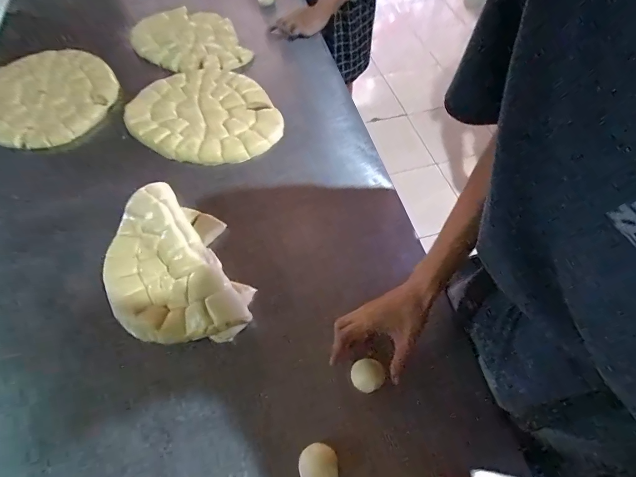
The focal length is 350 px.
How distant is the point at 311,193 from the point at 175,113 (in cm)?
35.0

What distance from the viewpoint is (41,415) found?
1.601 feet

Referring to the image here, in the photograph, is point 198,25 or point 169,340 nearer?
point 169,340

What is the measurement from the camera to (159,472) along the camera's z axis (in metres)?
0.453

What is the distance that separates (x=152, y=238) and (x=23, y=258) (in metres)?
0.214

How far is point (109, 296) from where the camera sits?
1.794ft

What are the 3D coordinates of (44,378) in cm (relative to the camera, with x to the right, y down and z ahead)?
(-39.5, 20.2, 50.6)

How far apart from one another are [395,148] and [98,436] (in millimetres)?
1749

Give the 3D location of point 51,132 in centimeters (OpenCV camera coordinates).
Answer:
(-55.1, -21.9, 72.4)

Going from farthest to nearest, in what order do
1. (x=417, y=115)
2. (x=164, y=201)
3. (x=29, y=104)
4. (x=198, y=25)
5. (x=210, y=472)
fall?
(x=417, y=115)
(x=198, y=25)
(x=29, y=104)
(x=164, y=201)
(x=210, y=472)

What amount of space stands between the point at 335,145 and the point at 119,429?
2.012 ft

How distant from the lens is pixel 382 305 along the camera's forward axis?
0.478 meters

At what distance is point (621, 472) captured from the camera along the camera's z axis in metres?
0.376

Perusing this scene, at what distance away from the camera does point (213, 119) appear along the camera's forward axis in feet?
2.476

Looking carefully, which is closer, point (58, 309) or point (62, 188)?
point (58, 309)

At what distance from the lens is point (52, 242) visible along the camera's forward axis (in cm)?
62.7

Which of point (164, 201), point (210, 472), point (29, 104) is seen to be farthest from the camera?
point (29, 104)

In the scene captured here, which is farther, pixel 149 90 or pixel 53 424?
pixel 149 90

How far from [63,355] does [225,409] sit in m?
0.258

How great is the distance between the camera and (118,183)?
2.276 feet

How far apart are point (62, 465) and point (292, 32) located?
1019mm

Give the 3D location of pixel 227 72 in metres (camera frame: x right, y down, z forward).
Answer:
(-0.216, -0.399, 0.840)

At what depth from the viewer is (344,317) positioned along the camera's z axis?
49.2 cm
